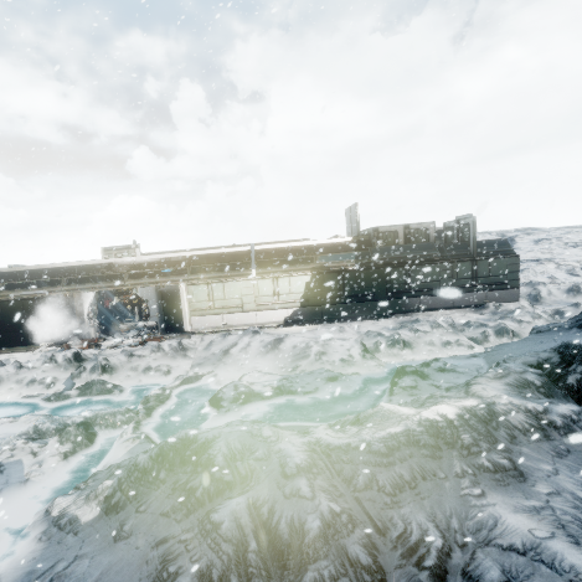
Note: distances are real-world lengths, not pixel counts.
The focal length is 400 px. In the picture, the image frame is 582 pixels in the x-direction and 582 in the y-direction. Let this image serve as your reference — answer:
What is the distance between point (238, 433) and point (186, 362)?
37.0 feet

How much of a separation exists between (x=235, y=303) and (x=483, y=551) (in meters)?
17.7

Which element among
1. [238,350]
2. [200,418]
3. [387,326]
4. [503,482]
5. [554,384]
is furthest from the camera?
[387,326]

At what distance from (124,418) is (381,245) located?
16370 mm

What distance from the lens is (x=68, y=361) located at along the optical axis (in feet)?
57.1

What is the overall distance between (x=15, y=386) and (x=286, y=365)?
11601 mm

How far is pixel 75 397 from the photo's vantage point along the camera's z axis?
1465cm

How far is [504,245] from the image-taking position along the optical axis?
23.4 metres

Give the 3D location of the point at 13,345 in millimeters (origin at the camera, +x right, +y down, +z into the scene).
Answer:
(-15642, 3108, 20861)

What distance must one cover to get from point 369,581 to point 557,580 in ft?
6.99

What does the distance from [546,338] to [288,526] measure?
627 inches

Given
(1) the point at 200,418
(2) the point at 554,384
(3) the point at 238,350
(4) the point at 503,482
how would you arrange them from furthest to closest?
(3) the point at 238,350 → (1) the point at 200,418 → (2) the point at 554,384 → (4) the point at 503,482

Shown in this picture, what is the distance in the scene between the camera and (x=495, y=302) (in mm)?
22787

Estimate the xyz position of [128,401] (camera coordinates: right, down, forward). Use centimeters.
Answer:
(-614, 419, 1419)

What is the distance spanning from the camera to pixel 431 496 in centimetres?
604

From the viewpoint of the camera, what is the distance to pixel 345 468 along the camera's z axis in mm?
6511

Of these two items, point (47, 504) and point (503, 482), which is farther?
point (47, 504)

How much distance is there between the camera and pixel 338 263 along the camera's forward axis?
22.6 metres

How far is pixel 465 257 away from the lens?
22820 millimetres

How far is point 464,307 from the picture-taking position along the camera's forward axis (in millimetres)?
22668

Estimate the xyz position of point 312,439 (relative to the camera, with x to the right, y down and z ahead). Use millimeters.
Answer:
(365, 2761, 7159)

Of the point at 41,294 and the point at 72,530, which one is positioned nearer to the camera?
the point at 72,530

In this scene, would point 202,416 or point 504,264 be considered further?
point 504,264
